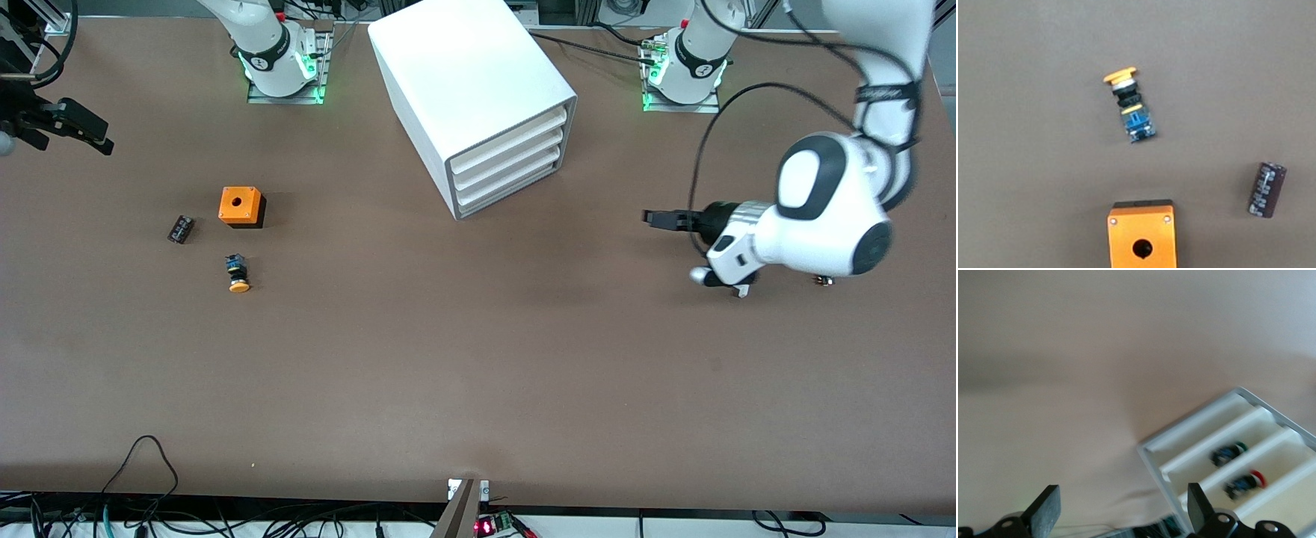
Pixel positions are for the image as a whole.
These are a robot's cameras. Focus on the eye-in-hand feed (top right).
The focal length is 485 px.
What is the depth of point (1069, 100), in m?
0.558
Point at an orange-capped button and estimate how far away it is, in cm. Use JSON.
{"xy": [1130, 107], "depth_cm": 52.9}
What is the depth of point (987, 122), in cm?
56.1
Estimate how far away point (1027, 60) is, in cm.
54.9
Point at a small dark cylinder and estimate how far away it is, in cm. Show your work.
Location: (1266, 190)
Edges: (1258, 215), (1274, 164)
Size in pixels = sqrt((1274 - 1258)**2 + (215 - 164)**2) = 53 px
Physical size ~ 6.3 cm
Depth = focal length * physical size / size in pixels = 485 * 6.3 / 53 = 57.7 cm
